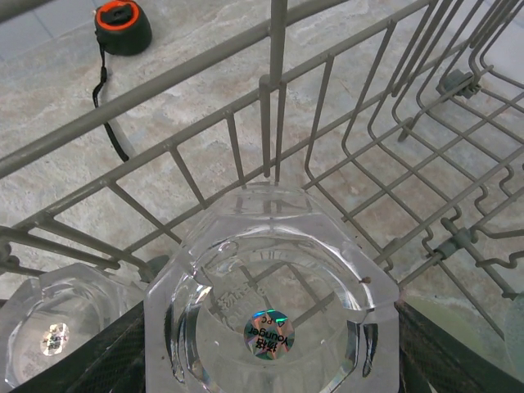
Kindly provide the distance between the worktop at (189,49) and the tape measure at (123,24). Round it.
7 centimetres.
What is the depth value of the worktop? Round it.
37 centimetres.
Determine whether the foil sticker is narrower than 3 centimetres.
Yes.
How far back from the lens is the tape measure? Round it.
33 centimetres.
